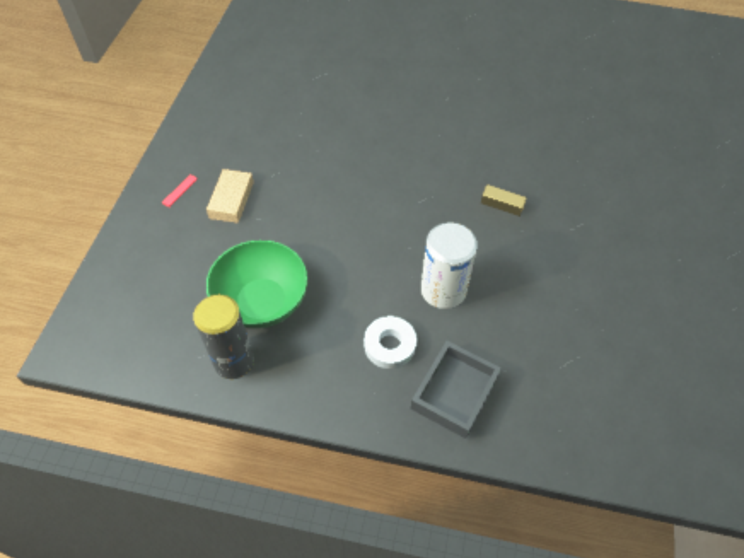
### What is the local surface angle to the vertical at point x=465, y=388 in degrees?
90

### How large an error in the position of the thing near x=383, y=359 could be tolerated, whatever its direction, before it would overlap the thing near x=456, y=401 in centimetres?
3.4

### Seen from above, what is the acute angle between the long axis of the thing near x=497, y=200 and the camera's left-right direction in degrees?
24

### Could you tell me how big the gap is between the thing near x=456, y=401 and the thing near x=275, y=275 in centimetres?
19.5

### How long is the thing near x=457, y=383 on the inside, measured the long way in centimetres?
8.5

